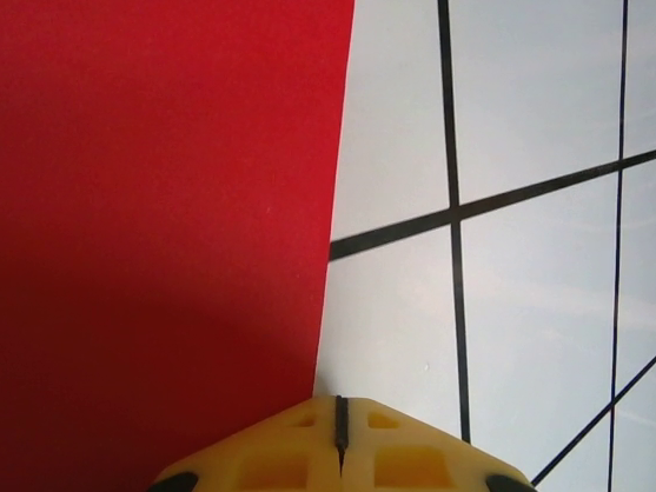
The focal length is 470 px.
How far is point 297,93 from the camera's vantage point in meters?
0.080

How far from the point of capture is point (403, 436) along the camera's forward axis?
0.074 metres

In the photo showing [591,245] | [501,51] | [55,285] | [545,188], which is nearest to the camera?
[55,285]

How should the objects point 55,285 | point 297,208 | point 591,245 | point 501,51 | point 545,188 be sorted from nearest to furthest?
point 55,285, point 297,208, point 501,51, point 545,188, point 591,245

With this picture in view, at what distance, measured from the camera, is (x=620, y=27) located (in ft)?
0.522

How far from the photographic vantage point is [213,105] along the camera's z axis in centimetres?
7.1

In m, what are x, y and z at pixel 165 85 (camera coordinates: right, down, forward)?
(-0.023, -0.023, 0.067)

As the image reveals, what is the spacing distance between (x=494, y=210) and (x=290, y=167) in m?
0.067

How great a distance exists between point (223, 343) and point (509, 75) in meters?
0.100

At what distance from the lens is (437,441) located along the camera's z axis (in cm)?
7.2

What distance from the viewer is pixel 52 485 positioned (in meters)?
0.065

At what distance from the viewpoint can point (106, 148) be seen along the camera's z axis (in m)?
0.063

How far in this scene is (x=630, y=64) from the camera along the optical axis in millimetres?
168

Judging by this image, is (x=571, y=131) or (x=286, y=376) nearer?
(x=286, y=376)

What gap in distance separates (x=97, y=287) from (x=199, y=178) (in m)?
0.022

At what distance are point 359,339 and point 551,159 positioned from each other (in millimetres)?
87

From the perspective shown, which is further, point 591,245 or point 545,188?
point 591,245

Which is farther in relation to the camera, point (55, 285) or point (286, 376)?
point (286, 376)

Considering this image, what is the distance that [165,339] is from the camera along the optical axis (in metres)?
0.072

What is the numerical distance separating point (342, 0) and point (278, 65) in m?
0.020

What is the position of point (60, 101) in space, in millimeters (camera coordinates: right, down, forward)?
(-34, -18, 60)

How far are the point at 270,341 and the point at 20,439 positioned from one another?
0.038m

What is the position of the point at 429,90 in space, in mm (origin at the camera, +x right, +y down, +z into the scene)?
(23, -35, 104)
